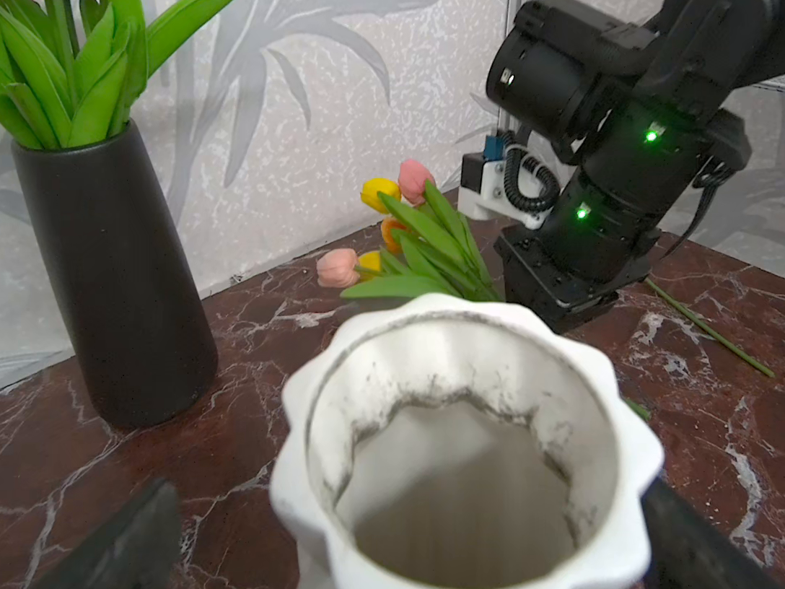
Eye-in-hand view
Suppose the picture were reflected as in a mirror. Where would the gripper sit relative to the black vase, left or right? Left.
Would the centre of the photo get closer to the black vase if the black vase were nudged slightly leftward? No.
